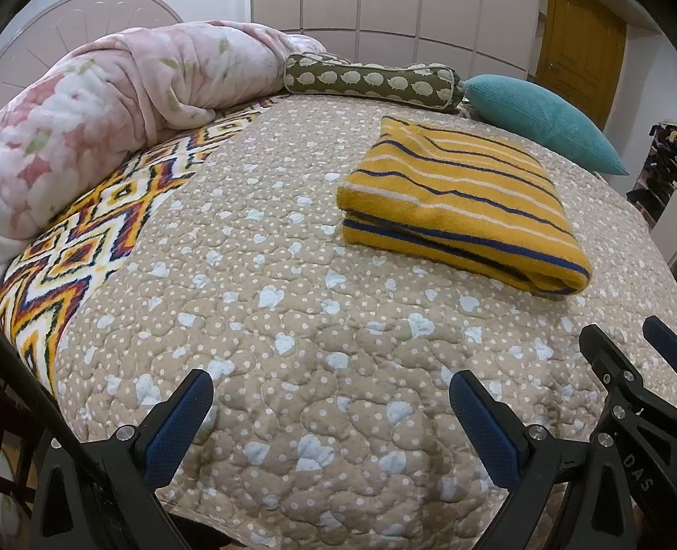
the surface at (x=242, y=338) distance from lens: 0.147 m
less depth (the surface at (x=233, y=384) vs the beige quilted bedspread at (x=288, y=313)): the surface at (x=233, y=384)
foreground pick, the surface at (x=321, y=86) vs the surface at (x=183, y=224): the surface at (x=183, y=224)
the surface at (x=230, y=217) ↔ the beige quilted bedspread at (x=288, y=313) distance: 0.117 m
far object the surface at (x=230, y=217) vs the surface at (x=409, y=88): the surface at (x=409, y=88)
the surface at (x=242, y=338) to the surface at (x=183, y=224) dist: 0.139 m
